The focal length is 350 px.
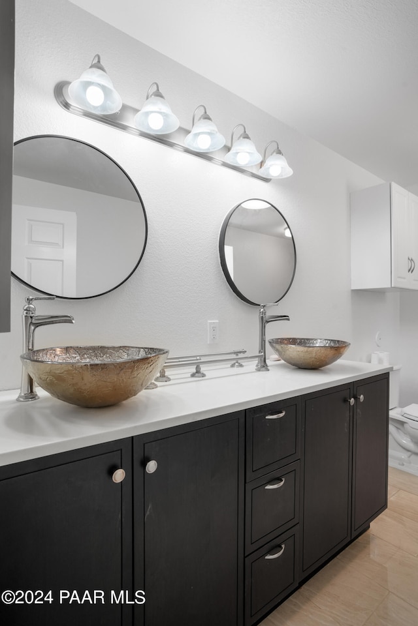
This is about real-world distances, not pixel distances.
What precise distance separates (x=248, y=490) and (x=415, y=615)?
906 mm

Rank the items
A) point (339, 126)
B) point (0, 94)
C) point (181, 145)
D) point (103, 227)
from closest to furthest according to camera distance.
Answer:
point (0, 94)
point (103, 227)
point (181, 145)
point (339, 126)

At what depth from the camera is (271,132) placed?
2.20 m

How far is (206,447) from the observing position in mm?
1069

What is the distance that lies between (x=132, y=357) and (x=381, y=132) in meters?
2.34

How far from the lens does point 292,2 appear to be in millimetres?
1454

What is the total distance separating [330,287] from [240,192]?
1.05 m

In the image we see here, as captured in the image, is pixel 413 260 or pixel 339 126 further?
pixel 413 260

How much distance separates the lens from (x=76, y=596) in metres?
0.83

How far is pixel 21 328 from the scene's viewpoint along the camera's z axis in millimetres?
1250

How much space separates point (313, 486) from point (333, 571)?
1.66 feet

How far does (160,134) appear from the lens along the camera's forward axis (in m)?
1.55

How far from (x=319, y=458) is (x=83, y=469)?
39.6 inches

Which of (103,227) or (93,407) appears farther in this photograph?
(103,227)

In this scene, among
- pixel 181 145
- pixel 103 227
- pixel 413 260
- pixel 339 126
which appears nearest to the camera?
pixel 103 227

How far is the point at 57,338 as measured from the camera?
1.34 metres

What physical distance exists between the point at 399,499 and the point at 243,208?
2080 mm

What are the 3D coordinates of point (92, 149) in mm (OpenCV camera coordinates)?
(-472, -665, 1414)

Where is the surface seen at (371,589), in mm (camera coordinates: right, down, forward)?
(696, 1184, 1493)

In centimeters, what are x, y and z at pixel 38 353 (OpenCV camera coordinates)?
(-57, 14, 116)

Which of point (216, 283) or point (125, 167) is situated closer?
point (125, 167)

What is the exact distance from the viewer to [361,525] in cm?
172

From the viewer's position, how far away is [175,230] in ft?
5.57
